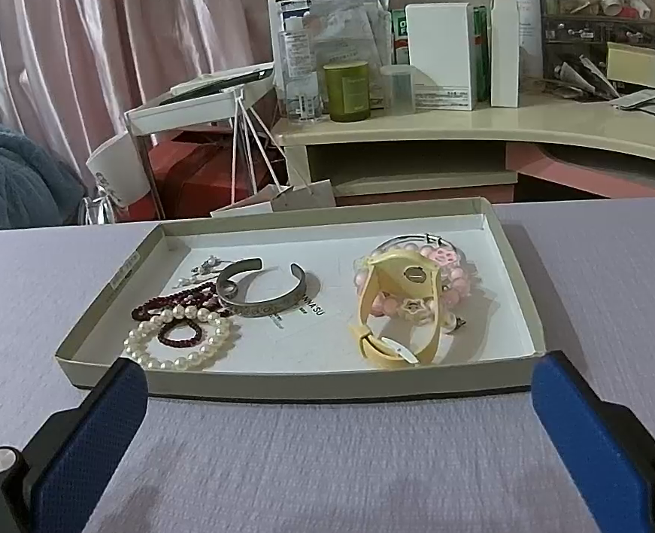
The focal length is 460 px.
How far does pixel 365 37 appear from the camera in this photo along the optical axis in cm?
72.1

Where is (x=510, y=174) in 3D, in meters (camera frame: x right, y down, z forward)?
(0.307, -0.150, 0.721)

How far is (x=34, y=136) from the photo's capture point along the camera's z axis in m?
1.148

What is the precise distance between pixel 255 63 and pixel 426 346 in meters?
0.945

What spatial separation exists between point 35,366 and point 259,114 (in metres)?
0.543

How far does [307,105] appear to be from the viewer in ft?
2.430

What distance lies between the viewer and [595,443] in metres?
0.074

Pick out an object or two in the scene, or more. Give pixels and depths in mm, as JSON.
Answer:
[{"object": "cluttered desk", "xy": [605, 129], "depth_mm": 603}]

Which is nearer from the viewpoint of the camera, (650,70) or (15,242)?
(15,242)

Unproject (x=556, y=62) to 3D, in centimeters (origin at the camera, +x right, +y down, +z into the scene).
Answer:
(47.7, -41.7, 81.3)

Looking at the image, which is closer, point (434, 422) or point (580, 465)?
point (580, 465)

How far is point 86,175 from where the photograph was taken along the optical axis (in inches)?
46.21

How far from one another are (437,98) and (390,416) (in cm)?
64.9

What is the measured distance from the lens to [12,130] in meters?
1.044

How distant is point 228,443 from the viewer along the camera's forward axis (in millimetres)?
232

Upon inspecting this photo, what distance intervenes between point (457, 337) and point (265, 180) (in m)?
0.551

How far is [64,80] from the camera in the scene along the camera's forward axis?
102.8 centimetres
